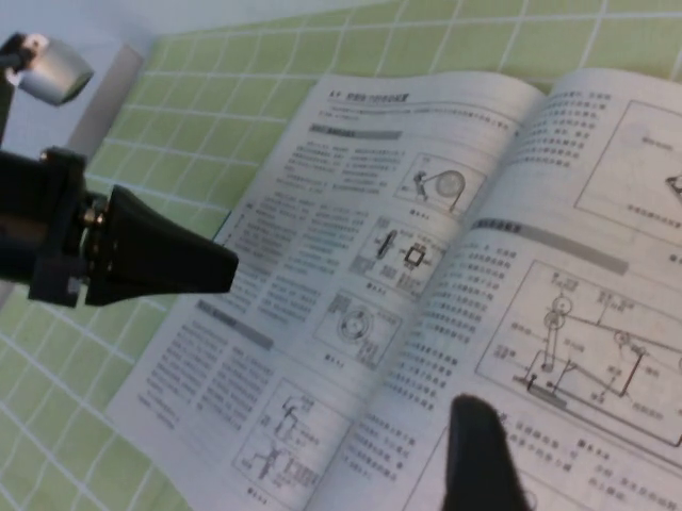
Which is the more distant of pixel (552, 372) and pixel (100, 223)?
Answer:
pixel (100, 223)
Quick one: depth of pixel (613, 396)?
Answer:
0.245 meters
Pixel (433, 215) or pixel (435, 470): which one is nearer the camera?
Answer:
pixel (435, 470)
pixel (94, 109) further from lens than pixel (148, 242)
(yes/no)
Answer:
yes
